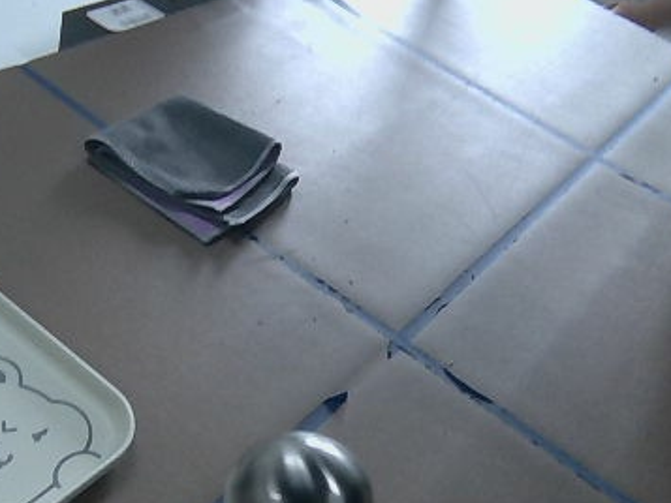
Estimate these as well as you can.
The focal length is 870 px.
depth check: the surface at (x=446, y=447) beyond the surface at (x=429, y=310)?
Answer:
No
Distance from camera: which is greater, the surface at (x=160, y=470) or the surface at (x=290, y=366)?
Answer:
The surface at (x=290, y=366)
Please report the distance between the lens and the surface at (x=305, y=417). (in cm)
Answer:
53 centimetres
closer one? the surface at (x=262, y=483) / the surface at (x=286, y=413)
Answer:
The surface at (x=262, y=483)
